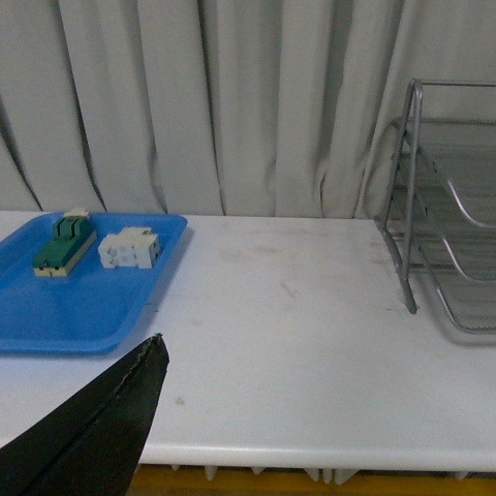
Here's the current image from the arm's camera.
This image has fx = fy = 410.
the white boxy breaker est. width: 0.087 meters.
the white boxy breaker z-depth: 0.596 meters.
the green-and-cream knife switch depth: 0.610 meters.
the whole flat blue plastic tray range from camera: 0.542 meters.
